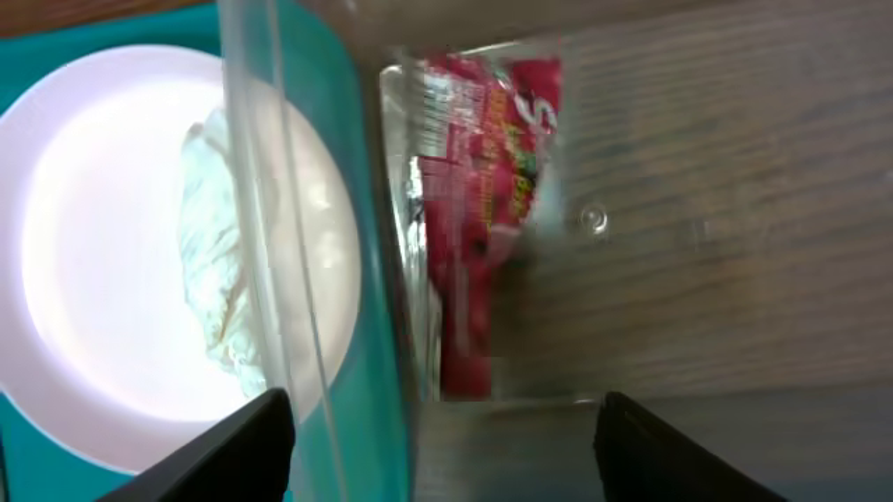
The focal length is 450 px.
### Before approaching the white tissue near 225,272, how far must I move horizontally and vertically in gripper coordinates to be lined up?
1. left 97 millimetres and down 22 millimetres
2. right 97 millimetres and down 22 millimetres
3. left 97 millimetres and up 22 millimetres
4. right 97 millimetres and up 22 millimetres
1

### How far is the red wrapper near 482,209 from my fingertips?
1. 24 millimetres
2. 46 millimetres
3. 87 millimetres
3

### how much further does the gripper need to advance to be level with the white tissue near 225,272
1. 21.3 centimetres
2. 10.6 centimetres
2

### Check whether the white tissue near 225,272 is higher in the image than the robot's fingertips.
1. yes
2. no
1

